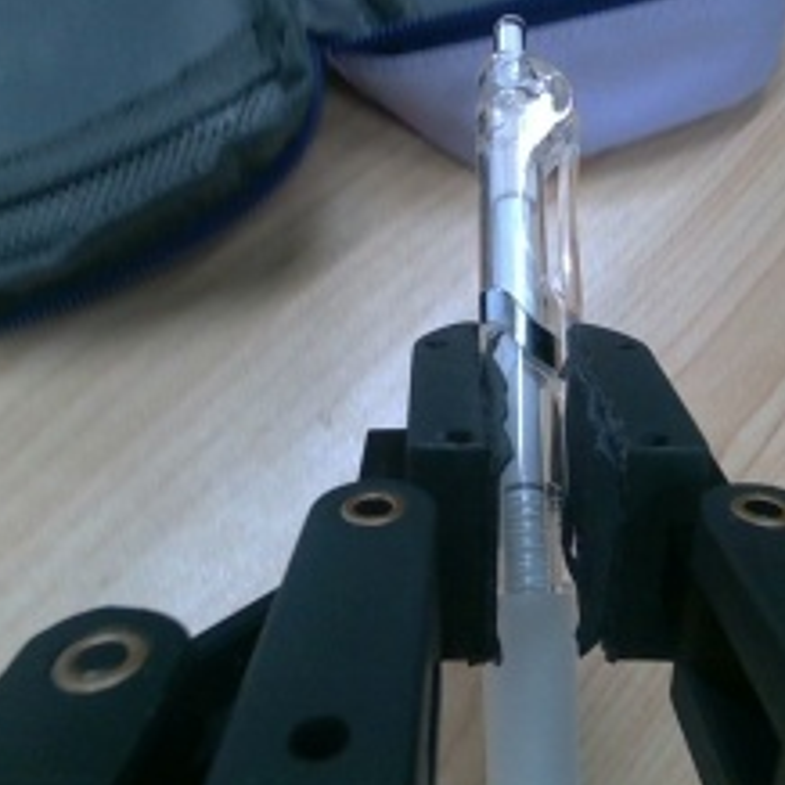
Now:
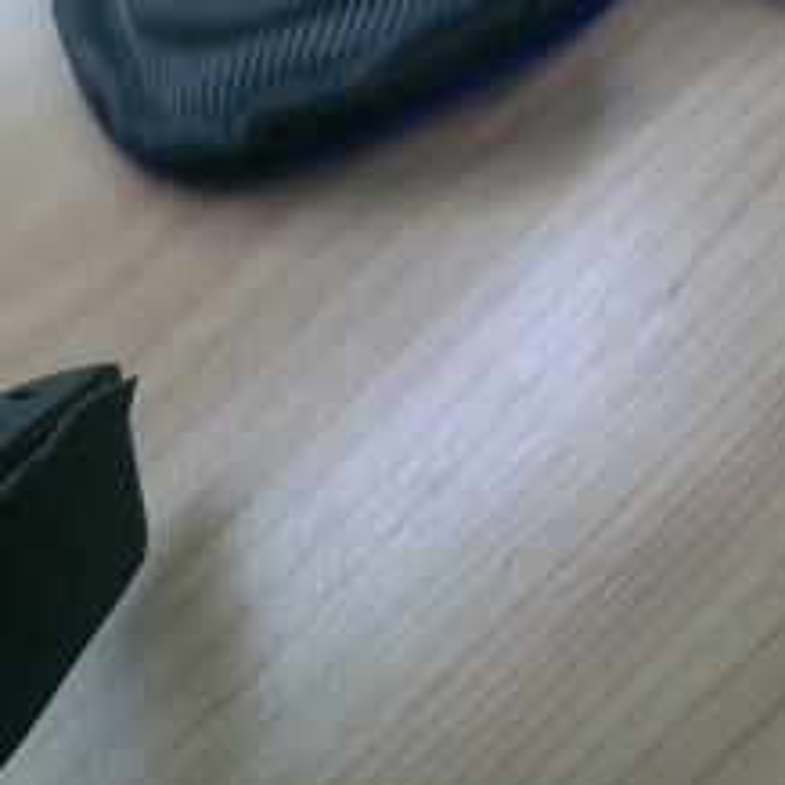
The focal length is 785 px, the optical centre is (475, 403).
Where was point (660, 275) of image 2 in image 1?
[316, 403]
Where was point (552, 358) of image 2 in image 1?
[218, 475]
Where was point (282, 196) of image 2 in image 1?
[17, 339]
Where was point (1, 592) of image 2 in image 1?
on the gripper
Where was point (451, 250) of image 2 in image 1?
[150, 384]
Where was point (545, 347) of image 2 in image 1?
[214, 466]
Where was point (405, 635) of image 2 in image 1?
hidden
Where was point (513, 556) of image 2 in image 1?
hidden
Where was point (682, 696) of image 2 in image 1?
hidden
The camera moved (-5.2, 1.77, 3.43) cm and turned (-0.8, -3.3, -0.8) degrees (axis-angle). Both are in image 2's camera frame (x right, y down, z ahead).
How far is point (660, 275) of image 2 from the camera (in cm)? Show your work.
Same point in image 1: (316, 403)
Lens distortion: small
With the camera's turn undone = (316, 403) rotated by (0.8, 3.3, 0.8) degrees = (363, 390)
Disparity in x = 363 − 660 = -297 px
Pixels from centre = 363 − 475 = -112 px
Depth = (focal length × move right − pixels from centre × move ahead) / disparity = (785 × (-5.2) − (-112) × 3.43) / (-297) = (-4082 − (-384.16)) / (-297) = -3697.84 / (-297) = 12.5 cm
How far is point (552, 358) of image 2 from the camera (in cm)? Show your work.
Same point in image 1: (218, 475)
Lens distortion: small
With the camera's turn undone = (218, 475) rotated by (0.8, 3.3, 0.8) degrees = (267, 460)
Disparity in x = 267 − 552 = -285 px
Pixels from centre = 267 − 475 = -208 px
Depth = (focal length × move right − pixels from centre × move ahead) / disparity = (785 × (-5.2) − (-208) × 3.43) / (-285) = (-4082 − (-713.44)) / (-285) = -3368.56 / (-285) = 11.8 cm
